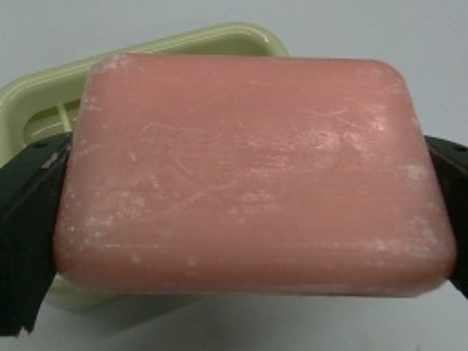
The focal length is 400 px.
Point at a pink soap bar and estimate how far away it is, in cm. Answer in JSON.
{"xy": [253, 187], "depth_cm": 7.4}
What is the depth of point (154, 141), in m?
0.079
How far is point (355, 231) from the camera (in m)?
0.071
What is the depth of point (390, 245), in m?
0.070
